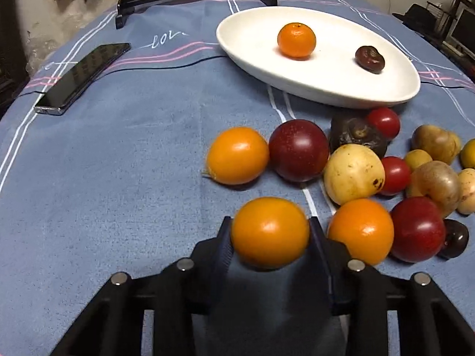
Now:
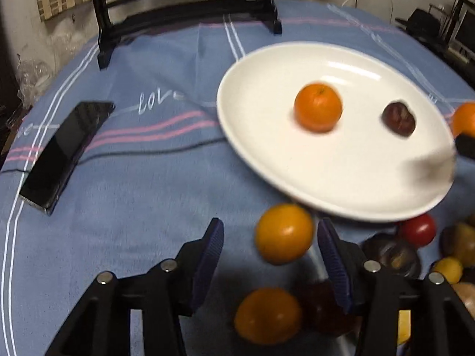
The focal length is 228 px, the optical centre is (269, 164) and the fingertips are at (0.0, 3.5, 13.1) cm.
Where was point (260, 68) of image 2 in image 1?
[255, 18]
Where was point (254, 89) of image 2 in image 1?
[248, 32]
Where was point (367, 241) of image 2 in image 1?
[332, 119]
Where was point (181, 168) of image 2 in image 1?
[184, 74]
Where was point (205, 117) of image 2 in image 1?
[207, 45]
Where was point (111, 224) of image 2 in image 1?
[118, 110]
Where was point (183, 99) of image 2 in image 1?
[191, 36]
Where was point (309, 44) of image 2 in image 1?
[297, 8]
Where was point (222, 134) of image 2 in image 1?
[221, 52]
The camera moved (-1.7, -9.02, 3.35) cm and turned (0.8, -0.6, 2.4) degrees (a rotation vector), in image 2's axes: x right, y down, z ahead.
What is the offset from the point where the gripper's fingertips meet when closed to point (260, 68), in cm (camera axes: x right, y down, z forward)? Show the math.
In image 1: (255, 18)
Lens distortion: too large to triangulate
Estimated depth ≈ 24.8 cm
Right of the camera ≈ -1.1 cm
Down from the camera ≈ -11.1 cm
From the fingertips = (right, down, depth) − fingertips = (-1.1, -11.1, 24.8) − (0.0, 3.5, 13.1) = (-1.1, -14.6, 11.7) cm
Between the fingers? no
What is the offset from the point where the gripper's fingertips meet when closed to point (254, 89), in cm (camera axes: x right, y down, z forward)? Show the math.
In image 1: (248, 32)
Lens distortion: too large to triangulate
Estimated depth ≈ 23.6 cm
Right of the camera ≈ -1.6 cm
Down from the camera ≈ -8.0 cm
From the fingertips = (right, down, depth) − fingertips = (-1.6, -8.0, 23.6) − (0.0, 3.5, 13.1) = (-1.6, -11.5, 10.5) cm
Between the fingers? no
